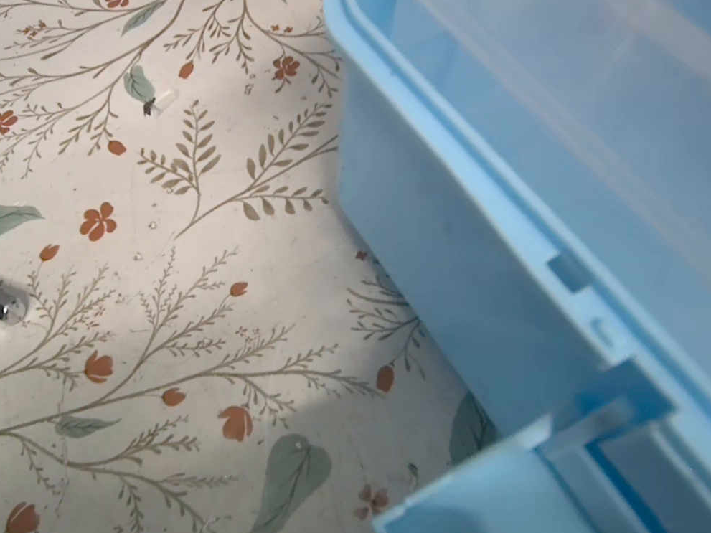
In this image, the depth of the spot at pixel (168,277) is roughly 18cm.
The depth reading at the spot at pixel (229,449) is 15cm.
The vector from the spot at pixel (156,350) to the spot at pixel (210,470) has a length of 5cm.
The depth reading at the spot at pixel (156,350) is 16cm.
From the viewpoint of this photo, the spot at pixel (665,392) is 9cm away.
